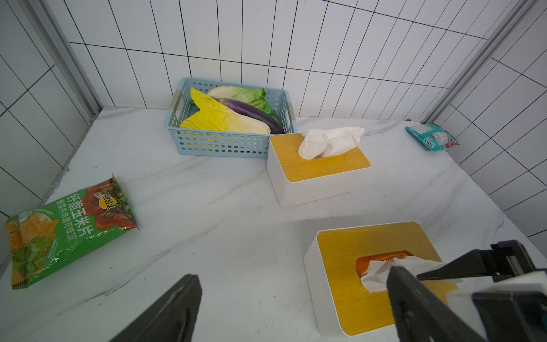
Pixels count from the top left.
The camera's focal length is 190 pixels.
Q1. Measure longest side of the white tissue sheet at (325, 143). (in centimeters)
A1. 12.0 cm

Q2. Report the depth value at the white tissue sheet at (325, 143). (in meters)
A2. 0.376 m

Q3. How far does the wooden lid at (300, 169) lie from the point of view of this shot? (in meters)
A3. 0.382 m

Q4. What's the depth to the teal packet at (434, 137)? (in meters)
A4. 0.684 m

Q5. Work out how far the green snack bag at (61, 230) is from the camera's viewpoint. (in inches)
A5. 11.3 in

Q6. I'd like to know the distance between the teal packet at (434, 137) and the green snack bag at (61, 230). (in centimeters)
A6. 97.5 cm

